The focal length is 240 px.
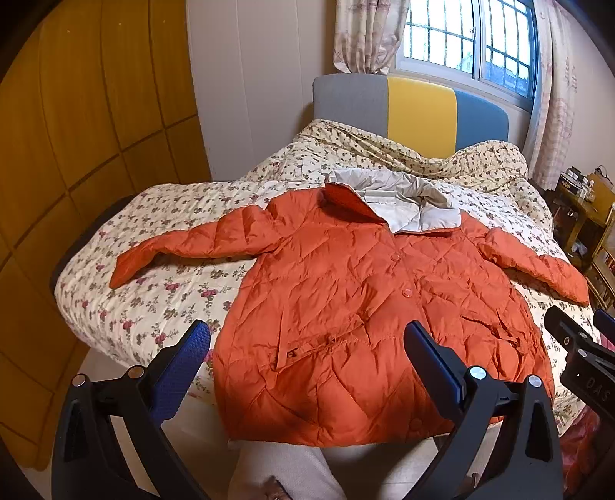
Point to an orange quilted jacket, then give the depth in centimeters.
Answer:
(358,304), 31.5 centimeters

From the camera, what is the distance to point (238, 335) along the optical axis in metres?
0.276

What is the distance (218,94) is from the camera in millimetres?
1360

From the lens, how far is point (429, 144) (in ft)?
3.268

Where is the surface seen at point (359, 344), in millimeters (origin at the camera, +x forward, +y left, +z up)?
(267, -63, -105)

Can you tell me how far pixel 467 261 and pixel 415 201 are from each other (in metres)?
0.229

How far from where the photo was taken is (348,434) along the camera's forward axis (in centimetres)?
20.9

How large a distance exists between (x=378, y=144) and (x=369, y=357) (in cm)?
106.6

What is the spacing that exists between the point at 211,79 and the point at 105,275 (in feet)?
5.304

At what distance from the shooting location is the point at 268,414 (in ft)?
0.743

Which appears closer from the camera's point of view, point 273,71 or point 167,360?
point 167,360

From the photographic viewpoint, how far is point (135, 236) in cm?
54.5

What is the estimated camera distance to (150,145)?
109.8 centimetres

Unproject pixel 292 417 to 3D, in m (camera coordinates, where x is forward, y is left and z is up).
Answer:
(0.225, 0.017, -0.183)

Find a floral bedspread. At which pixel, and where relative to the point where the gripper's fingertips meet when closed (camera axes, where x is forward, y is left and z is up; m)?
(162, 292), offset (0.253, 0.273, -0.033)

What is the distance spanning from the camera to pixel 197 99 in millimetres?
1405

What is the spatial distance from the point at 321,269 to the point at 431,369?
288mm

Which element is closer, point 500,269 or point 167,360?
point 167,360

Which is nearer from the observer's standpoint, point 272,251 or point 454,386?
point 454,386
